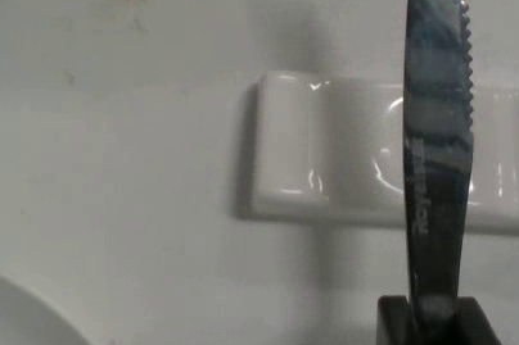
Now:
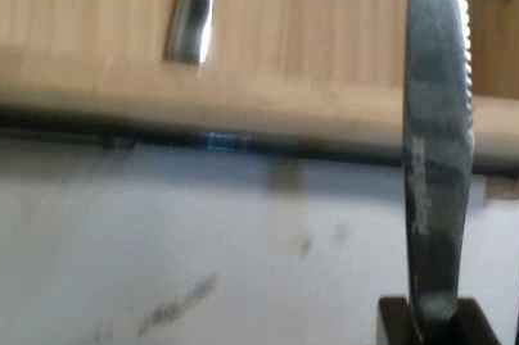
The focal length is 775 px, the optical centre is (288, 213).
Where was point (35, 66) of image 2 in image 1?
out of view
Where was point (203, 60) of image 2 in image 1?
out of view
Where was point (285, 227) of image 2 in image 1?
out of view
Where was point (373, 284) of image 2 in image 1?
out of view
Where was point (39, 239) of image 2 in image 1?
out of view
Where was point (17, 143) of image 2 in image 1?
out of view
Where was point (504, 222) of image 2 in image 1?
out of view
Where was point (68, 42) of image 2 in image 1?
out of view
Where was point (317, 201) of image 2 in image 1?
out of view
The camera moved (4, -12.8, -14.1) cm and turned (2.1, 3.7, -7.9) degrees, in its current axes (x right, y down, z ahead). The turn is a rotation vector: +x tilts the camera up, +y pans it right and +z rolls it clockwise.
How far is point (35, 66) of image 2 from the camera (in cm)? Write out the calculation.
Same point in image 1: out of view, so can't triangulate
Estimated depth ≈ 29.2 cm
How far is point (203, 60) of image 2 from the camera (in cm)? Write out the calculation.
Same point in image 1: out of view, so can't triangulate
Estimated depth ≈ 40.8 cm
